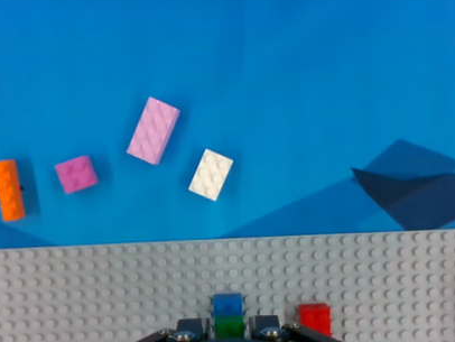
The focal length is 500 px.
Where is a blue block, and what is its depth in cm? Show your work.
Location: (226, 302)
Opposite edges: (213, 305), (241, 305)
Apparent size = 241 - 213 = 28 px
Actual size ≈ 1.5 cm
Distance = focal length · actual size / apparent size = 500 · 1.5 / 28 = 26.8 cm
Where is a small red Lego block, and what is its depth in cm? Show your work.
Location: (314, 313)
Opposite edges: (300, 320), (330, 319)
Apparent size = √((330 - 300)² + (320 - 319)²) = 30 px
Actual size ≈ 1.7 cm
Distance = focal length · actual size / apparent size = 500 · 1.7 / 30 = 28.3 cm
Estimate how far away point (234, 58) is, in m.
0.28
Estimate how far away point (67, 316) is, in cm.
28.9
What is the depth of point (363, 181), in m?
0.28
